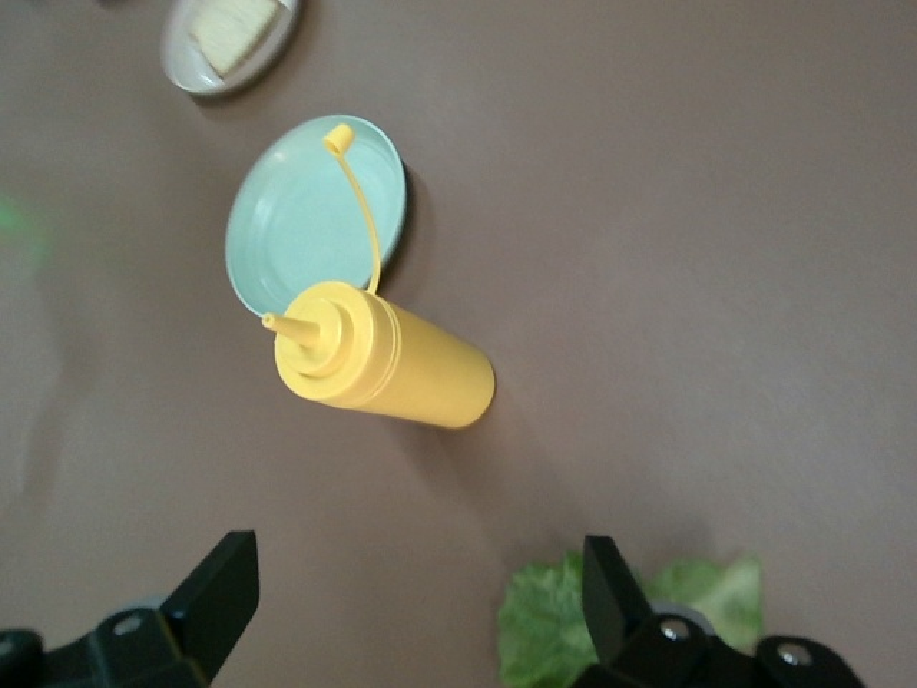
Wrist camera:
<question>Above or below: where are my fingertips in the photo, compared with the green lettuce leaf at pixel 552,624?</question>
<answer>above</answer>
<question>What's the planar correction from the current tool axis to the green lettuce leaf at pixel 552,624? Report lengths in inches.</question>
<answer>right: 2.7 in, down: 5.1 in</answer>
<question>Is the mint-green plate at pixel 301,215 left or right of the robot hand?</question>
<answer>left</answer>
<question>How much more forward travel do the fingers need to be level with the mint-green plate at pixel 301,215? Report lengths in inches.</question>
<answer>approximately 14.9 in</answer>
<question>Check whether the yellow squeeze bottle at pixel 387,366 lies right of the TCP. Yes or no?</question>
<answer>no</answer>
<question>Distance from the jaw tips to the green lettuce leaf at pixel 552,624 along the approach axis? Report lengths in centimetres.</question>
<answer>approximately 16.1 cm</answer>
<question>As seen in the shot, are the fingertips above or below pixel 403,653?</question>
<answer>above</answer>
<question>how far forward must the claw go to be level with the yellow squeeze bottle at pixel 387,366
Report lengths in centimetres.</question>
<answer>approximately 11.8 cm</answer>
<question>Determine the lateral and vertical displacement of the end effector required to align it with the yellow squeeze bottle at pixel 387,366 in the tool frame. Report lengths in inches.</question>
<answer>left: 1.0 in, up: 1.4 in</answer>
